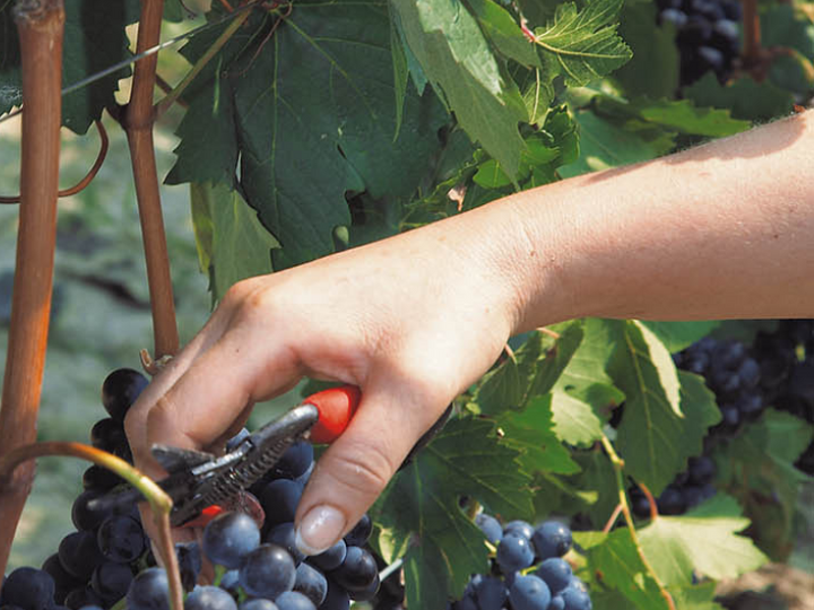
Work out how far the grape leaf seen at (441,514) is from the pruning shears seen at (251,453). 284 millimetres
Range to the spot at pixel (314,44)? 954 millimetres
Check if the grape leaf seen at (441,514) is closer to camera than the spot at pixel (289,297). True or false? false
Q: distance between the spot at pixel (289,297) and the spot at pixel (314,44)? 197 millimetres
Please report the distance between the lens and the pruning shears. 783 millimetres
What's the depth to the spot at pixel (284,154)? 964 millimetres
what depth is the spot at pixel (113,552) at 841 millimetres
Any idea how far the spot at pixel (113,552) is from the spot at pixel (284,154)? 243 millimetres
